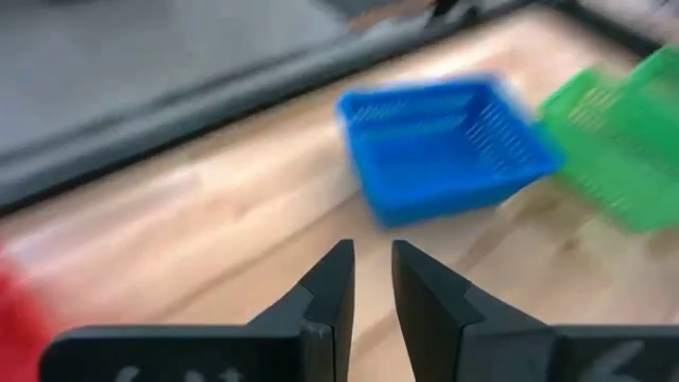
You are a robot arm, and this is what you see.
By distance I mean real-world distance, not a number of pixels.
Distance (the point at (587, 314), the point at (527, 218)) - 9.0 centimeters.
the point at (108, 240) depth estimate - 27.6 centimeters.
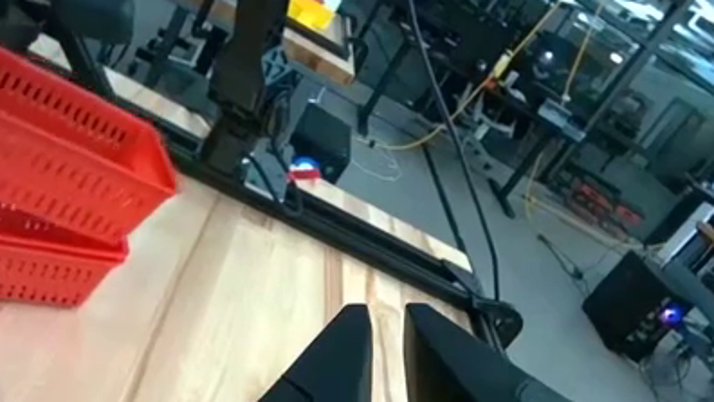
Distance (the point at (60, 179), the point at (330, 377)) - 32.8 centimeters.
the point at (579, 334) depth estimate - 343.2 centimeters.
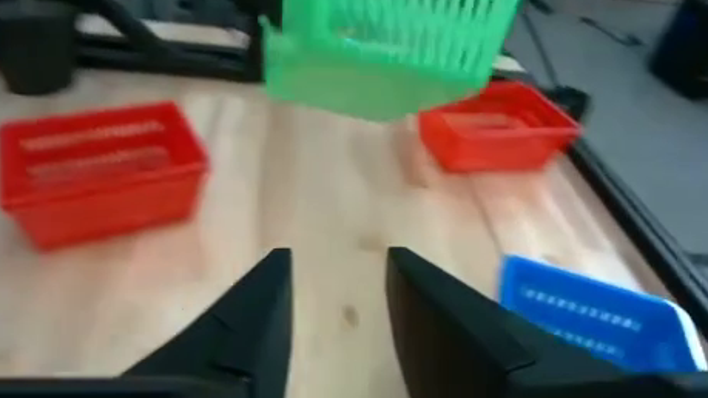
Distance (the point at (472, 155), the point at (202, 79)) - 37.4 centimeters.
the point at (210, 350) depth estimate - 6.3 centimeters.
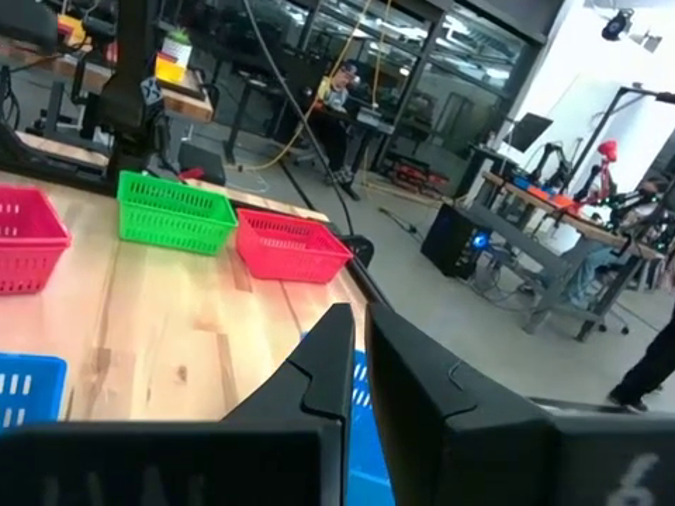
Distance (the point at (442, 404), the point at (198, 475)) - 3.8 centimeters.
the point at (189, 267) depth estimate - 45.0 centimeters.
